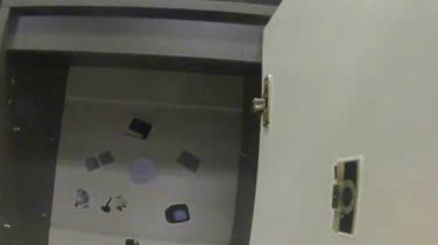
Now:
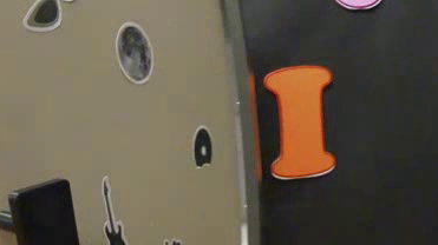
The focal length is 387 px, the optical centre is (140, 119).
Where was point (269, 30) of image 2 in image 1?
hidden
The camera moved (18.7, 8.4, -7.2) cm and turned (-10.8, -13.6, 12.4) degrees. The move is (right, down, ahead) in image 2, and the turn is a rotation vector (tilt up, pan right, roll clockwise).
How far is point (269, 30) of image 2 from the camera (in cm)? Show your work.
In image 1: hidden, so can't triangulate
Estimated depth ≈ 84.7 cm
